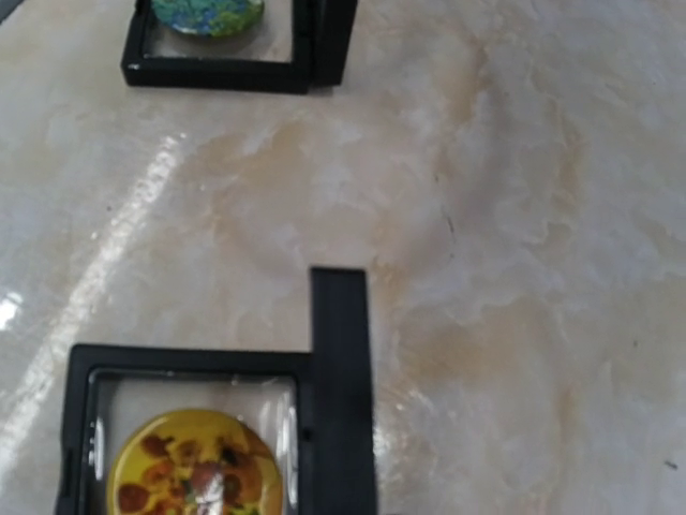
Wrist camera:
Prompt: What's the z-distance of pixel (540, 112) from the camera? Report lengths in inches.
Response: Its depth is about 9 in.

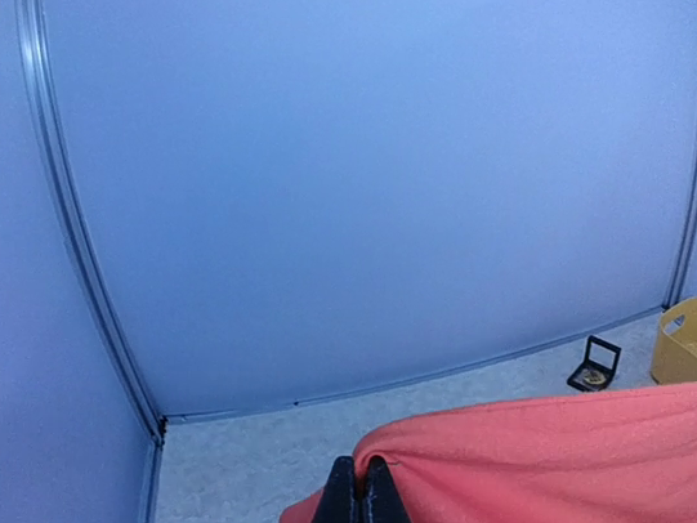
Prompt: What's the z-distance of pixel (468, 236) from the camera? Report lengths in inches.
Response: Its depth is about 29 in.

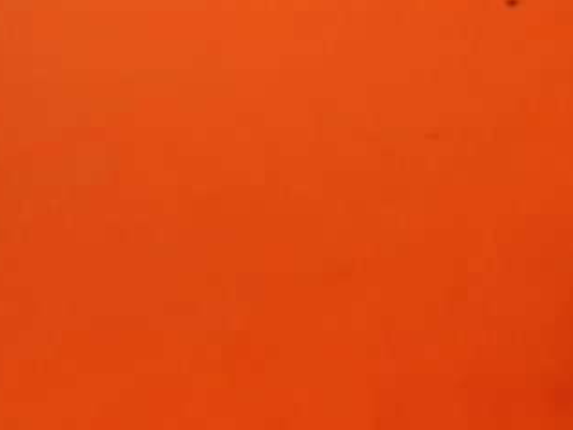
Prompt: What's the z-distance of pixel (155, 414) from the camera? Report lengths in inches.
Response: Its depth is about 10 in.

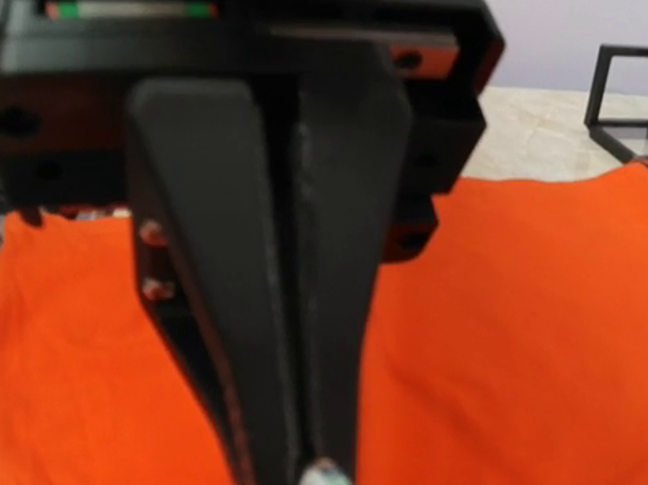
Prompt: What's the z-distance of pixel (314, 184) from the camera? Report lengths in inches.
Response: Its depth is about 4 in.

